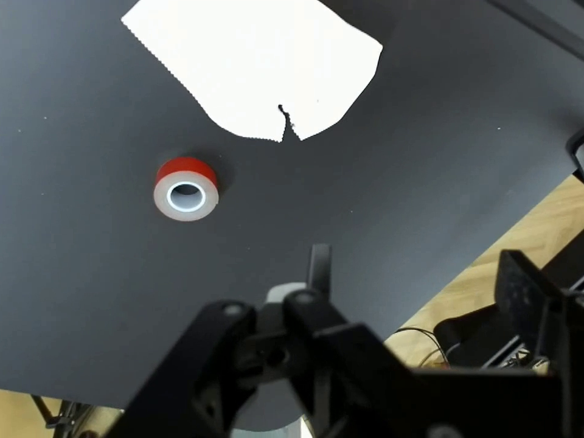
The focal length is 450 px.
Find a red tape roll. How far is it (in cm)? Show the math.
Location: (185, 195)
Edge pixels: (186, 157), (186, 221)
Size in pixels = 221 - 157 = 64 px
Real size ~ 5.6 cm
Depth = focal length * real size / size in pixels = 450 * 5.6 / 64 = 39.4 cm
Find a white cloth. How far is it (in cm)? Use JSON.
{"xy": [258, 55], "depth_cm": 34.6}
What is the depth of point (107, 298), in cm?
45.4
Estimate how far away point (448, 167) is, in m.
0.459
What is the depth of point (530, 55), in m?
0.403
